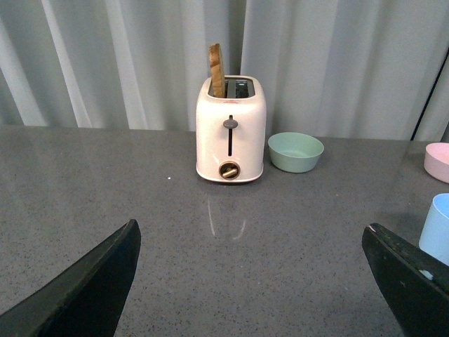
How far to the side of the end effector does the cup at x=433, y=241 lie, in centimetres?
28.5 right
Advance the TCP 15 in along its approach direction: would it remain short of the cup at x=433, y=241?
no
